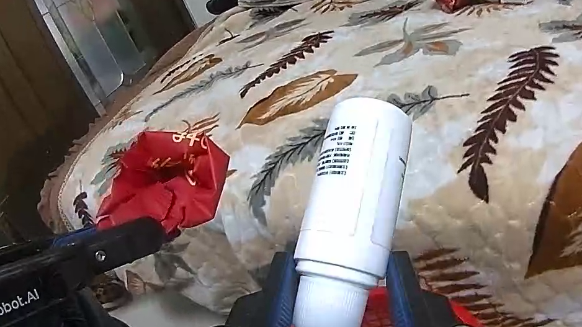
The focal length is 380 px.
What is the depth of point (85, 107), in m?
1.045
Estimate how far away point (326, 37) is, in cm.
65.0
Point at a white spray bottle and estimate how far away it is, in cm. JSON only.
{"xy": [354, 210], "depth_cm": 11.3}
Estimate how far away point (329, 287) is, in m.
0.109
